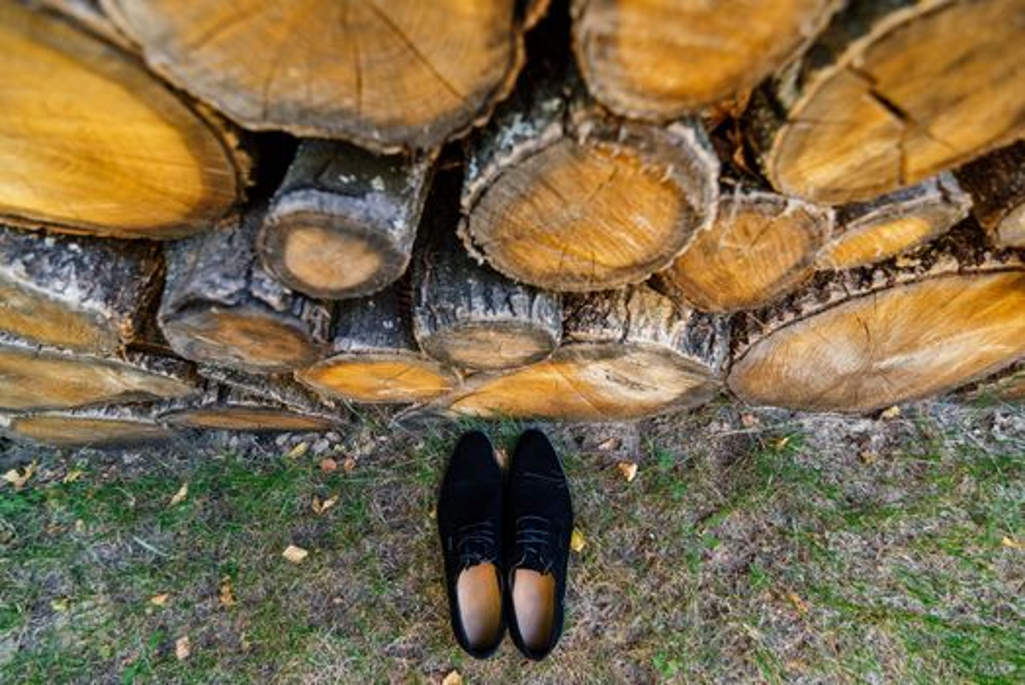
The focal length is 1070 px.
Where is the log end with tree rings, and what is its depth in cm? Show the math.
Position in the image: (595, 206)
Endpoints: (468, 243), (716, 169)
Size in the image = √((716 − 468)² + (243 − 169)²) = 259 px
Real size ≈ 24.2 cm
Depth = focal length × real size / size in the image = 1070 × 24.2 / 259 = 100.0 cm
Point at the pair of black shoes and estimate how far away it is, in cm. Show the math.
Position in the image: (505, 545)
Endpoints: (482, 433), (527, 656)
Size in the image = √((527 − 482)² + (656 − 433)²) = 227 px
Real size ≈ 31.2 cm
Depth = focal length × real size / size in the image = 1070 × 31.2 / 227 = 147.1 cm
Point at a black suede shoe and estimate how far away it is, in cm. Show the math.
Position in the image: (536, 545)
Endpoints: (534, 658), (536, 431)
Size in the image = √((536 − 534)² + (658 − 431)²) = 227 px
Real size ≈ 30.9 cm
Depth = focal length × real size / size in the image = 1070 × 30.9 / 227 = 145.7 cm
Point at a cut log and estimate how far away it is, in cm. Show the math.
Position in the image: (611, 363)
Endpoints: (448, 406), (726, 333)
Size in the image = √((726 − 448)² + (406 − 333)²) = 287 px
Real size ≈ 34.9 cm
Depth = focal length × real size / size in the image = 1070 × 34.9 / 287 = 130.1 cm
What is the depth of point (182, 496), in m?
1.530
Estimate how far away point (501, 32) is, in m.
0.875
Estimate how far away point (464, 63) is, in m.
0.891
